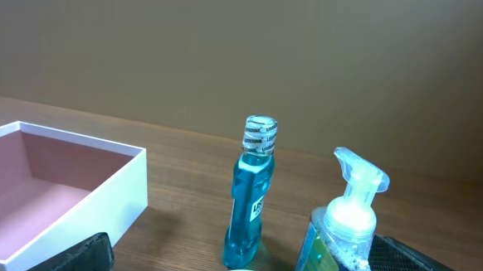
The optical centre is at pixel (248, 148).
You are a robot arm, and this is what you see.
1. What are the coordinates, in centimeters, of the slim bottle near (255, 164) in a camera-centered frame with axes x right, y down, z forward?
0.7, 1.6, 26.0
